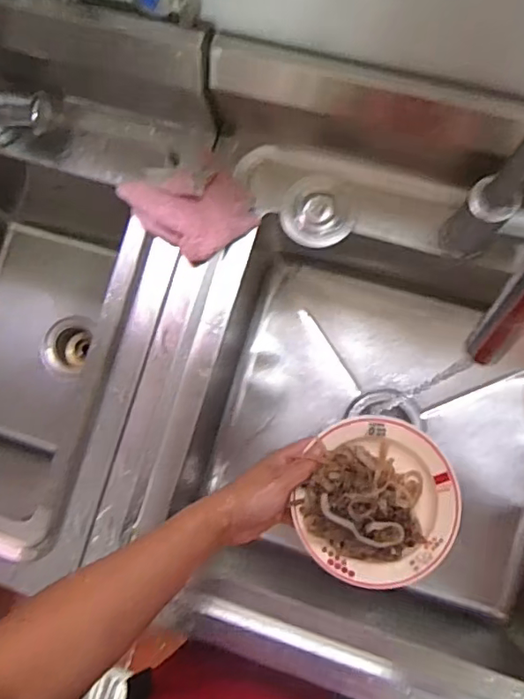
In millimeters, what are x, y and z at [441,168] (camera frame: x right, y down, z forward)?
(207, -209, 641)

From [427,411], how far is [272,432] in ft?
0.712

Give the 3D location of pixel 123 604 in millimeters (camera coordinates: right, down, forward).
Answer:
(-104, 192, 418)

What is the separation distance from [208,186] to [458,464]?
1.627 feet

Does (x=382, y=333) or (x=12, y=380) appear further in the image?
(x=12, y=380)

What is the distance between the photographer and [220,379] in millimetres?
752

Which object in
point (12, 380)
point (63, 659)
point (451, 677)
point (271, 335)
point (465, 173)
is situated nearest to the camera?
point (63, 659)

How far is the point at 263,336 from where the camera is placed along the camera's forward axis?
2.548ft

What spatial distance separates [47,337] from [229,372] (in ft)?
1.282

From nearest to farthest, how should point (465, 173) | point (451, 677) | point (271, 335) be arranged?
point (451, 677)
point (465, 173)
point (271, 335)

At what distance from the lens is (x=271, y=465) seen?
51.5 cm

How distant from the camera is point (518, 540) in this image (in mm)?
725

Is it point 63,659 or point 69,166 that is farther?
point 69,166

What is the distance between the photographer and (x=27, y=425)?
0.953 metres

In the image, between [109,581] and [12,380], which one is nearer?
[109,581]

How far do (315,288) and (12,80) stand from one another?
1.448 feet

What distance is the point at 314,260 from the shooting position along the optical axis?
771 mm

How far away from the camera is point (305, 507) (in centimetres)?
51.4

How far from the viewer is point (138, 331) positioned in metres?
0.604

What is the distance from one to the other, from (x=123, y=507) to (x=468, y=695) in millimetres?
391

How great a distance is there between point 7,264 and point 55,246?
0.088 m

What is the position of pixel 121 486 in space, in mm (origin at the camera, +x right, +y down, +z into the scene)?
(-148, 144, 583)

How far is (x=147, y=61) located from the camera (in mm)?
526
